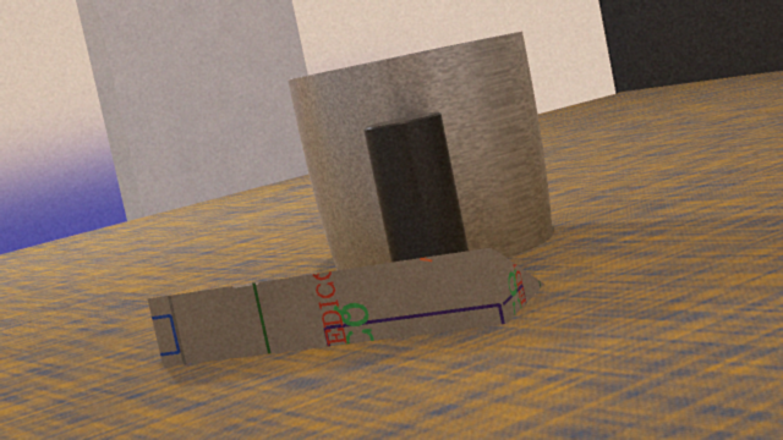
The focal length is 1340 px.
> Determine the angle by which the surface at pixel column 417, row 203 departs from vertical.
about 0°
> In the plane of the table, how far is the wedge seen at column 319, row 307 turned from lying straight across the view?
about 19°
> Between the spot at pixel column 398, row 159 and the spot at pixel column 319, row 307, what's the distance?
about 7.6 cm
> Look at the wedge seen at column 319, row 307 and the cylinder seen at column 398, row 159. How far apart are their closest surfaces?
about 0.5 cm
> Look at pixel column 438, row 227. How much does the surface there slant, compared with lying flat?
about 90°
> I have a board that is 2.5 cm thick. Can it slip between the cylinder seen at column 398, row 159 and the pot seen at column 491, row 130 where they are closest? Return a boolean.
false
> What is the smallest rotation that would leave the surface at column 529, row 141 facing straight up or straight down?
about 88°
